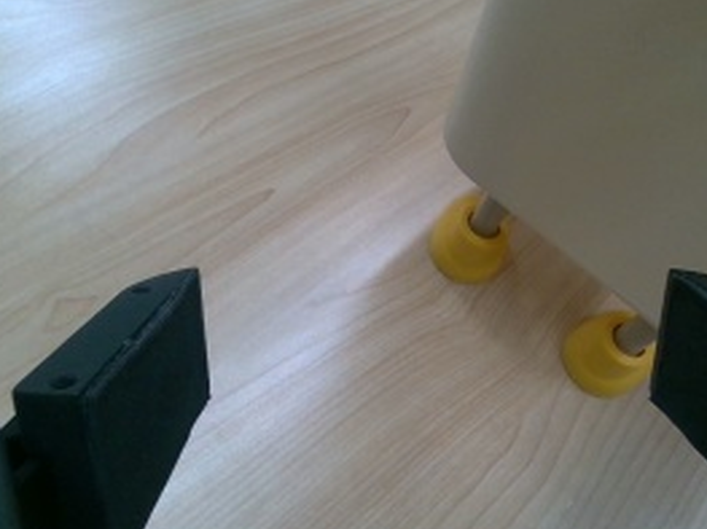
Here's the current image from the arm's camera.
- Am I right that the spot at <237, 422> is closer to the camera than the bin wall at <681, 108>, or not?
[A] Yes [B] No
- [B]
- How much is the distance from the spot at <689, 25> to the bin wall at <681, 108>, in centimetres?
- 2.1 cm
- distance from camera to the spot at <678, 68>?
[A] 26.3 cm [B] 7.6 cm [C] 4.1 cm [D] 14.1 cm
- [D]
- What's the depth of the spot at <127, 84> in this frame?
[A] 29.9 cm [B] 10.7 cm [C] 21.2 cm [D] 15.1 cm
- [A]
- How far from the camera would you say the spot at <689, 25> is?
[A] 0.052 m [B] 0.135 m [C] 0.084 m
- [B]
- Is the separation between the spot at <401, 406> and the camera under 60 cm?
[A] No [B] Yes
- [B]
